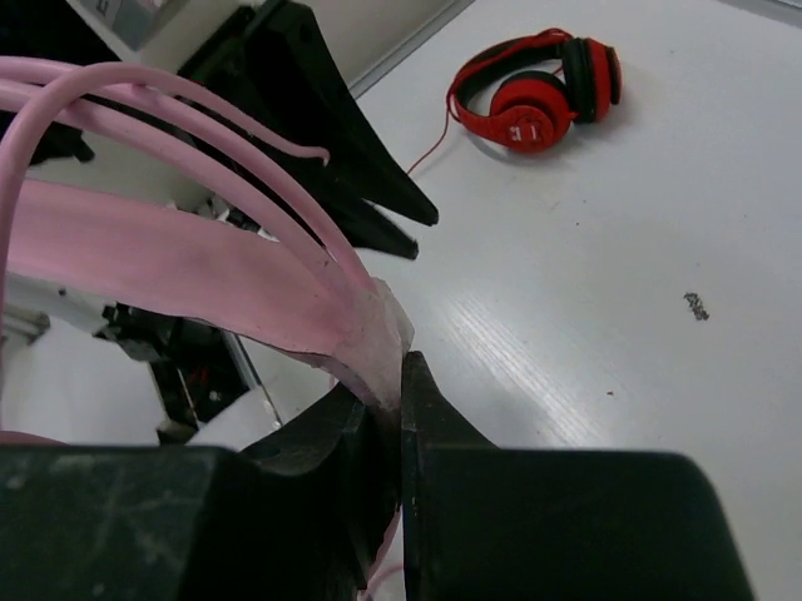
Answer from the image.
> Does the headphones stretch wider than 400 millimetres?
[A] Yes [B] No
[B]
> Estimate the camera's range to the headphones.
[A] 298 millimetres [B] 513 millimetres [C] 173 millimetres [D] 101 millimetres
[B]
